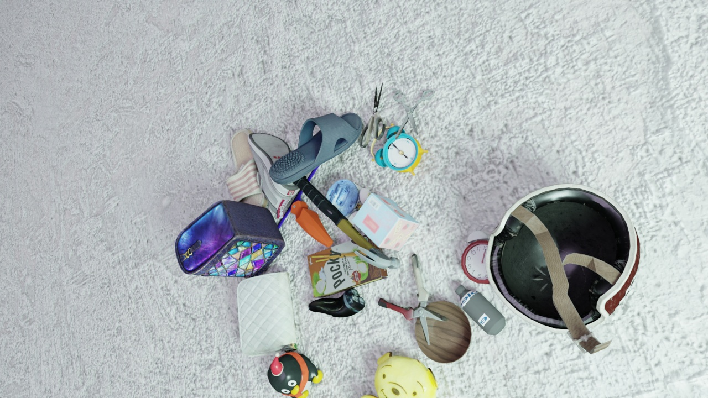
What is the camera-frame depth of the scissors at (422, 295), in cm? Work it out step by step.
Edge pixels: (378, 300), (430, 342)
True span across the line of sight ≈ 13.7 cm
Span in pixels = √((430 - 378)² + (342 - 300)²) = 67 px
Focal length ≈ 510 px
Distance from the camera = focal length × true span / span in pixels = 510 × 13.7 / 67 = 104.3 cm
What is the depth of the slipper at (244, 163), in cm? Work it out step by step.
Edge pixels: (239, 130), (256, 205)
True span across the line of sight ≈ 21.1 cm
Span in pixels = √((256 - 239)² + (205 - 130)²) = 77 px
Distance from the camera = focal length × true span / span in pixels = 510 × 21.1 / 77 = 139.8 cm
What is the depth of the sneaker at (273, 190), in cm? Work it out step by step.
Edge pixels: (256, 133), (280, 219)
True span across the line of sight ≈ 23.1 cm
Span in pixels = √((280 - 256)² + (219 - 133)²) = 89 px
Distance from the camera = focal length × true span / span in pixels = 510 × 23.1 / 89 = 132.4 cm
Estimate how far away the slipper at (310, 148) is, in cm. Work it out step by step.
Edge pixels: (269, 173), (359, 116)
True span across the line of sight ≈ 24.5 cm
Span in pixels = √((359 - 269)² + (173 - 116)²) = 107 px
Distance from the camera = focal length × true span / span in pixels = 510 × 24.5 / 107 = 116.8 cm
